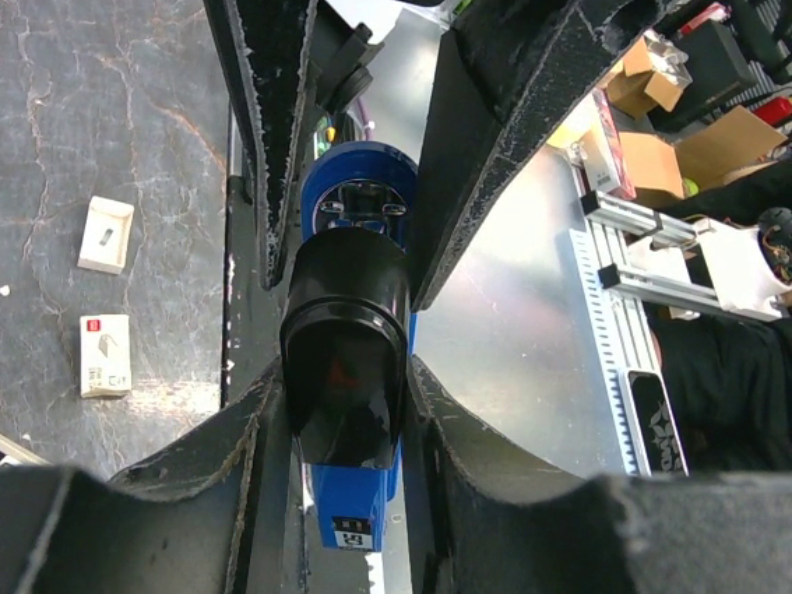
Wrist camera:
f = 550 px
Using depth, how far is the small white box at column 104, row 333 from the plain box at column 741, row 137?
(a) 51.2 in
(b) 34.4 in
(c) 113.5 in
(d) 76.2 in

(c) 113.5 in

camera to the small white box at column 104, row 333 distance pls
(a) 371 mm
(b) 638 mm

(a) 371 mm

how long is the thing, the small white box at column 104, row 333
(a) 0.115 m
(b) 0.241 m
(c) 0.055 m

(c) 0.055 m

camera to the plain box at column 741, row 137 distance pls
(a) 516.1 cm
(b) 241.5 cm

(b) 241.5 cm

